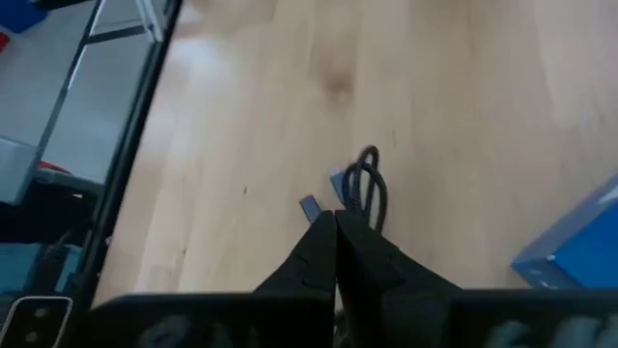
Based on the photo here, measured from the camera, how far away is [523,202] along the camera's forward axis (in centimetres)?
20.2

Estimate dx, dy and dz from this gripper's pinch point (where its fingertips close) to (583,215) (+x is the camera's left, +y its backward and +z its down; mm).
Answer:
(-128, -47, 2)

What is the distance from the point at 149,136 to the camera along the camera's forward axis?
33.9 cm

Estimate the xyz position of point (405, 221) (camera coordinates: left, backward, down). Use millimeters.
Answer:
(-68, -222, 33)

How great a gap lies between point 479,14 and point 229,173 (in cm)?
25.4

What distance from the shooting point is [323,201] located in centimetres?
24.8

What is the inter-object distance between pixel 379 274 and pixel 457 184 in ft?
0.585

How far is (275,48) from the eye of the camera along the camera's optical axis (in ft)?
1.061

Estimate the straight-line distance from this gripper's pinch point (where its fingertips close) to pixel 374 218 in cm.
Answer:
12.6

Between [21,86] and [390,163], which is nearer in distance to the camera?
[390,163]

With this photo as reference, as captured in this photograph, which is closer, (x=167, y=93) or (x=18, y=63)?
(x=167, y=93)

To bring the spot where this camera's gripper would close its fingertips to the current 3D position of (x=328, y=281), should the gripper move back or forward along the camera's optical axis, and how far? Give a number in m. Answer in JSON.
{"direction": "back", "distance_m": 0.049}

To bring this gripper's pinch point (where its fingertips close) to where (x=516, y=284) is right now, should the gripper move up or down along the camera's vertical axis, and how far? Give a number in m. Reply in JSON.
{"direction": "down", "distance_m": 0.048}

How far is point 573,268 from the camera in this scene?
13.2 centimetres

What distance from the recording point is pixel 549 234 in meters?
0.176

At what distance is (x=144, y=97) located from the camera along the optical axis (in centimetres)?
35.7

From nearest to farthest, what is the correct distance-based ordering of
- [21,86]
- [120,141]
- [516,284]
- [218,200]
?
[516,284] < [218,200] < [120,141] < [21,86]

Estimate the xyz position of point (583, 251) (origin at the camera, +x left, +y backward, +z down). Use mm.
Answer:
(-117, -132, 33)

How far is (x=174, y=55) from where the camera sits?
0.375m

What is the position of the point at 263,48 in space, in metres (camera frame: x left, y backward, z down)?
(0.047, -0.330, -0.132)

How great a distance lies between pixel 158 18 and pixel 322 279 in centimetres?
42.3

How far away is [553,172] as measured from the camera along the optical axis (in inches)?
7.96

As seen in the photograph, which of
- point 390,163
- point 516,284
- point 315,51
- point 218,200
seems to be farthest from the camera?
point 315,51

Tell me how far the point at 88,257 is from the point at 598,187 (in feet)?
1.338

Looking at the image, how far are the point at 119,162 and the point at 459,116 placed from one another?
33.0 centimetres

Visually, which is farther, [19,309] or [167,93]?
[167,93]

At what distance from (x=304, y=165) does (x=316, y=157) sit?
0.040ft
